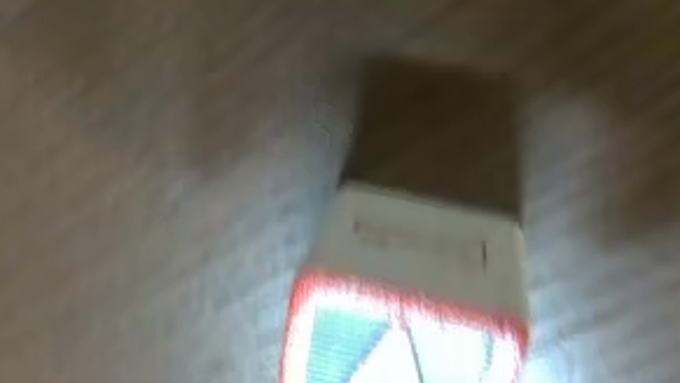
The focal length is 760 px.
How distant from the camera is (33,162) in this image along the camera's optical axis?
4.97 inches

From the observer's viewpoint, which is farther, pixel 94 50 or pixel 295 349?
pixel 94 50

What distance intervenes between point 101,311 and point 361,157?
5.7 cm

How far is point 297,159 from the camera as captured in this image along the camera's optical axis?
118 millimetres

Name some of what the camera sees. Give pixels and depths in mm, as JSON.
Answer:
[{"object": "block", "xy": [403, 365], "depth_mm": 93}]

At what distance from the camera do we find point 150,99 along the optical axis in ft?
0.388

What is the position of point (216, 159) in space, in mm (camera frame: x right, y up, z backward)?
(-20, 5, -120)

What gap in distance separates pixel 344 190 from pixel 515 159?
1.01 inches

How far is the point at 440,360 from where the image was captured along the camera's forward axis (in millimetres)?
92

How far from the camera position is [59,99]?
121mm

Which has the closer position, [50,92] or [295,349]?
[295,349]

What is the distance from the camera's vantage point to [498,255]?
103 millimetres

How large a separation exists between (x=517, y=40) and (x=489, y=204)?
0.081 feet

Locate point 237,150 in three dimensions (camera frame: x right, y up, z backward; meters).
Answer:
(-0.016, 0.006, -0.119)

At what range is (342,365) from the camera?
0.095 metres

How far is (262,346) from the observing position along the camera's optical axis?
132 mm

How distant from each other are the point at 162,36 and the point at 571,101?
61 mm
